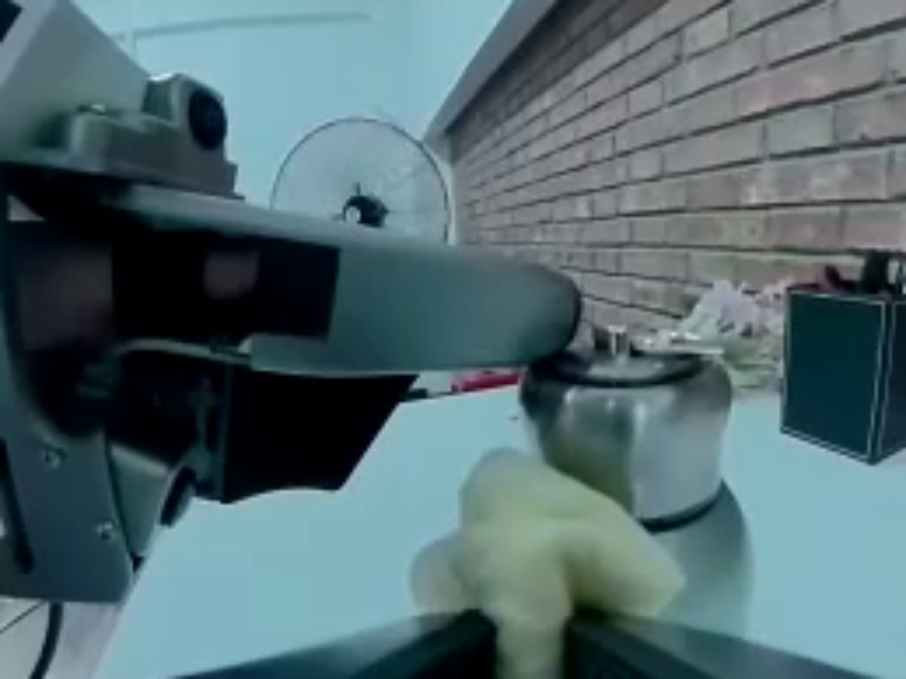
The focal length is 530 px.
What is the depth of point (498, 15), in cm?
119.2
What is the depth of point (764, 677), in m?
0.076
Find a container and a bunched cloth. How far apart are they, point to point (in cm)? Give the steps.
Container: at (641, 449), depth ~ 11.9 cm
Bunched cloth: at (540, 544), depth ~ 10.1 cm
Offset in the image plane ~ 2.8 cm
Depth offset = 11.9 - 10.1 = 1.8 cm
Total distance = sqrt(offset in the image plane**2 + depth offset**2) = sqrt(2.8**2 + 1.8**2) = 3.3 cm
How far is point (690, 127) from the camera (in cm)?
81.0
